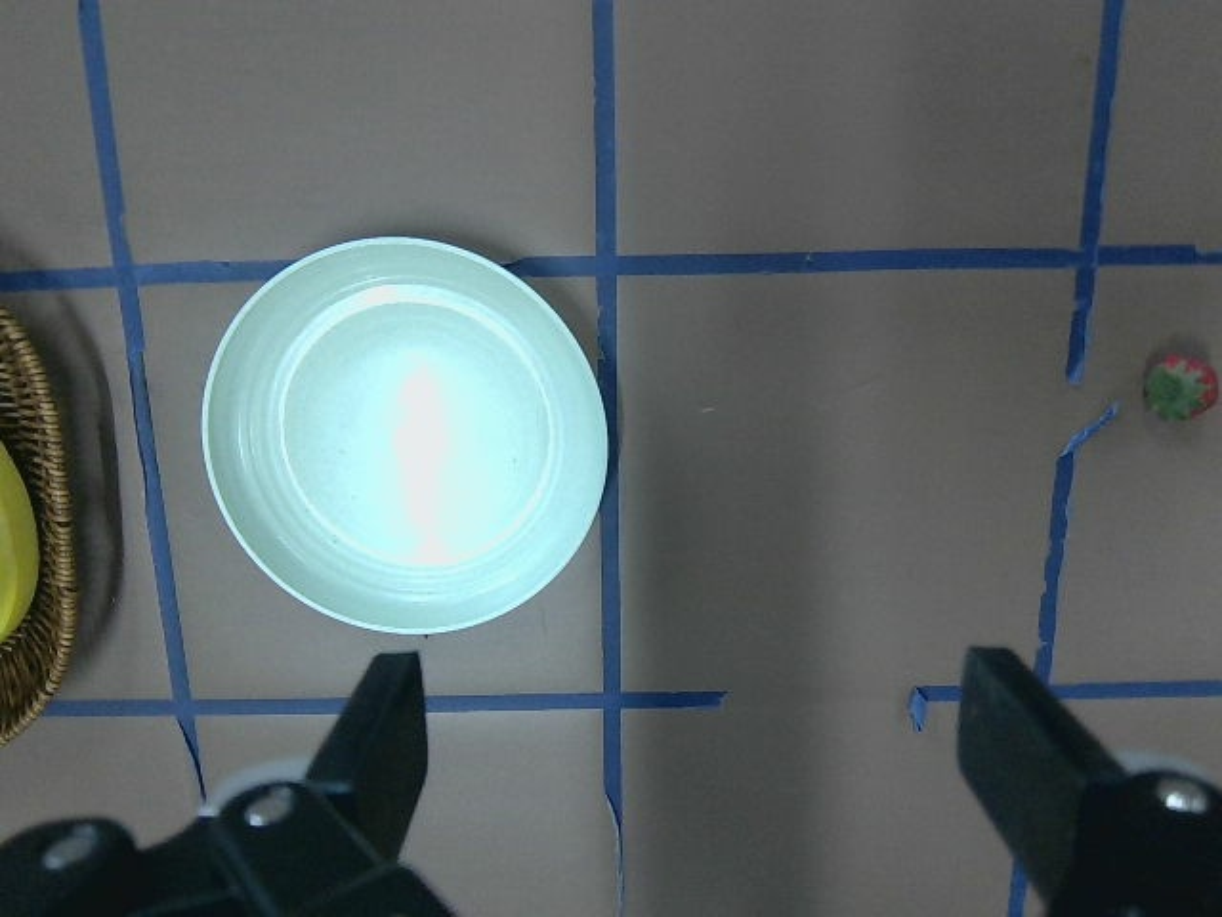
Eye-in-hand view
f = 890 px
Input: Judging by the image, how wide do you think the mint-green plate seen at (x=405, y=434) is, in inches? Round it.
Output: 8
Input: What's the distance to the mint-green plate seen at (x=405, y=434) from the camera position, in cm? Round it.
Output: 45
